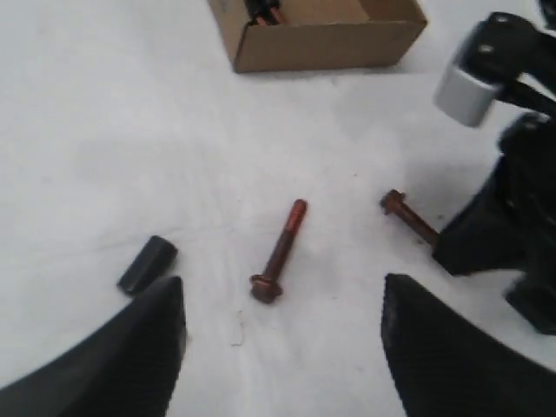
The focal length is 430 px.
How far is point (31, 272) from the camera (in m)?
0.226
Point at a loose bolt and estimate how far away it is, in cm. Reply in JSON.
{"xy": [280, 252], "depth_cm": 26.4}
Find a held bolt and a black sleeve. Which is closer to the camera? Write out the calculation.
Held bolt: pixel (407, 216), depth ≈ 30.2 cm
Black sleeve: pixel (148, 263), depth ≈ 23.2 cm
Depths: 23.2 < 30.2
Closer to the camera: black sleeve
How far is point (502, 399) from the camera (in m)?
0.063
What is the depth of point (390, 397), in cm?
25.8
